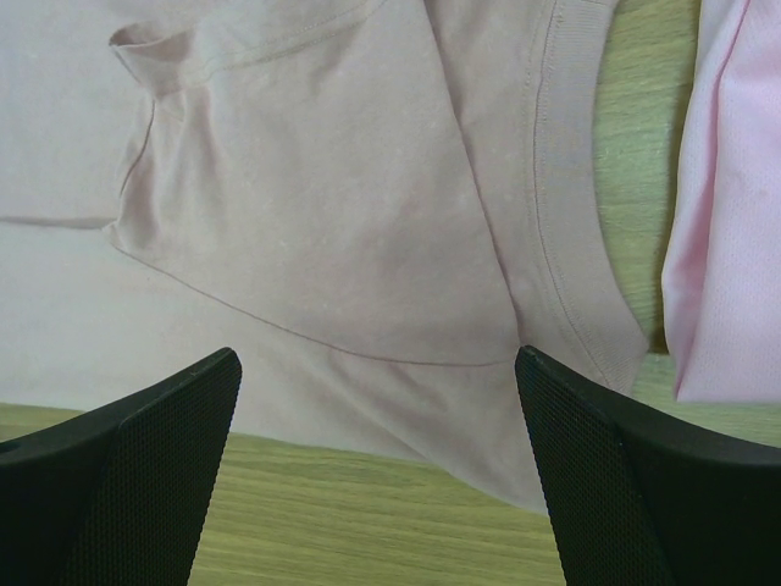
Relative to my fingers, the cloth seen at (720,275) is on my right.
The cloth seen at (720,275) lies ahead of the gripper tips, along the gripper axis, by 23 millimeters.
